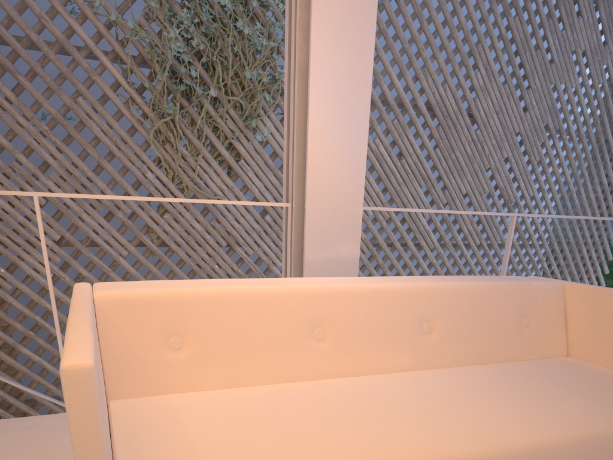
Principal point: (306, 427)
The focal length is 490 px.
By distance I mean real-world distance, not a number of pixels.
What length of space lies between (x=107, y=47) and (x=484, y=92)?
2444 mm

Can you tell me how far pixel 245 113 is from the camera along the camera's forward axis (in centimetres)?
242

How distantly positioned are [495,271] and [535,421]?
11.0 ft

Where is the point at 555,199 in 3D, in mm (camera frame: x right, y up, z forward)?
(1859, 1702, 3671)

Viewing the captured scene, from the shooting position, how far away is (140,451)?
56cm

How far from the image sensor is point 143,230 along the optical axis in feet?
8.11

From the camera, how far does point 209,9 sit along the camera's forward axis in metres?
2.20

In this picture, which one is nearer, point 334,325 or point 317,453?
point 317,453

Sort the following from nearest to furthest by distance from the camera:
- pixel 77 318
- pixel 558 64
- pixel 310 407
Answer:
pixel 77 318, pixel 310 407, pixel 558 64

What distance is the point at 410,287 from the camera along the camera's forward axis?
2.98 ft

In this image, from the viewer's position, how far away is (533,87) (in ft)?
10.5

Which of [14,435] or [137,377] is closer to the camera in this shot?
[137,377]

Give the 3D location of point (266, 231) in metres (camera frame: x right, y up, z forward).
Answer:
(-0.22, 1.08, 2.72)

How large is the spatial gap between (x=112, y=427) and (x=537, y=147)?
386 cm

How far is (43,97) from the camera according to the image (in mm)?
2056

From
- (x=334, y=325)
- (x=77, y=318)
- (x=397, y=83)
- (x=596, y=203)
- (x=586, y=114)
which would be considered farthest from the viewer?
(x=596, y=203)

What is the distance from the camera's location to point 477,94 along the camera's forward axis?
3041 millimetres

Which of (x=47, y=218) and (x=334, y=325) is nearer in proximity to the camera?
(x=334, y=325)

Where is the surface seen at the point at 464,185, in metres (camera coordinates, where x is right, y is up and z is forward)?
(1.04, 1.59, 3.23)

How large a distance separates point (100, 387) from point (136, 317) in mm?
345

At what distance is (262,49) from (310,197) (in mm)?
1722

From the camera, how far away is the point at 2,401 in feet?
8.12

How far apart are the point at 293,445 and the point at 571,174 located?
4.23m
